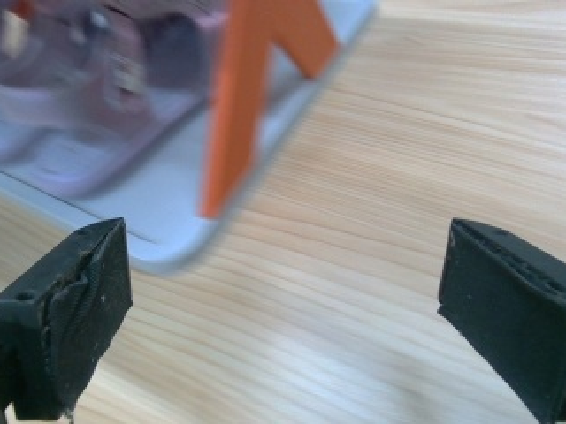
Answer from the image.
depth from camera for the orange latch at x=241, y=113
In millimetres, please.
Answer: 159 millimetres
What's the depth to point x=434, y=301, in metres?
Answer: 0.147 metres
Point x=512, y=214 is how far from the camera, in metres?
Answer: 0.167 metres
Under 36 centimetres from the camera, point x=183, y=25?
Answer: yes
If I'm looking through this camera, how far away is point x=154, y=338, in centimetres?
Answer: 14.8 centimetres
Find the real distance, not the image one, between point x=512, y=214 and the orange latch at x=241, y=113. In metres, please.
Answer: 0.120 metres
